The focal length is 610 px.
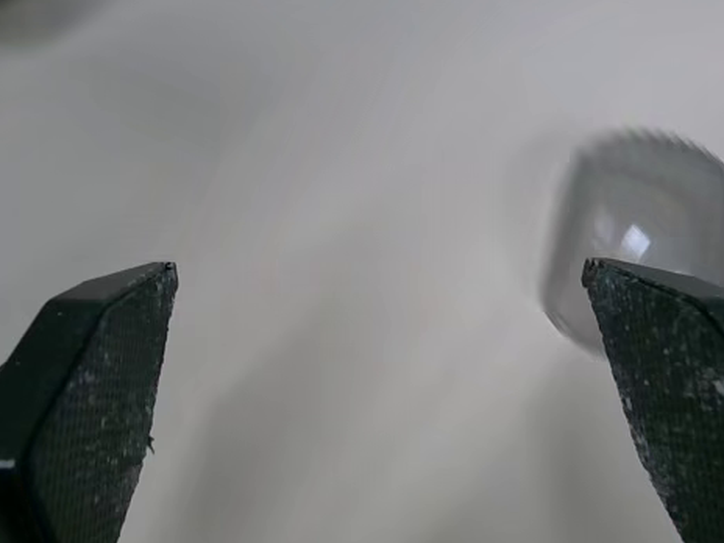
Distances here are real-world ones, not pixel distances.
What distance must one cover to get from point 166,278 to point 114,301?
0.022m

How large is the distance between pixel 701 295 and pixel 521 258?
3.70 inches

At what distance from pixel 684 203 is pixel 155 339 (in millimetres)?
159

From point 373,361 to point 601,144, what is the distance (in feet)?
0.353

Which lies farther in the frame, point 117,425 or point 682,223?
point 682,223

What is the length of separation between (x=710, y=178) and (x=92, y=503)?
0.190 metres

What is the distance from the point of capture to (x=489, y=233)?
0.179 m

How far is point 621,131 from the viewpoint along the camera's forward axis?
20.2 centimetres

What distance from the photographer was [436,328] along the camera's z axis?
15.9 centimetres

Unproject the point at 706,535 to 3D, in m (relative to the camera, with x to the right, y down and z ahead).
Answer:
(0.040, 0.030, 0.074)

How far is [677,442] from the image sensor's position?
0.080 meters

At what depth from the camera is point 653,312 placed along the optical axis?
8.5 cm

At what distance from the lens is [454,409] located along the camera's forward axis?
14.5 centimetres

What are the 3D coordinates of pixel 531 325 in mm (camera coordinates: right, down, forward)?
(43, 14, 160)

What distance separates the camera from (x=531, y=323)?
0.160 meters

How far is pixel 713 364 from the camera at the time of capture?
2.86 inches

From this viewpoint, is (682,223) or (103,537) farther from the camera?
(682,223)

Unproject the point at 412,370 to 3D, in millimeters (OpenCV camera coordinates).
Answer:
(12, 24, 152)

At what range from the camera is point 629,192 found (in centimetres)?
18.7
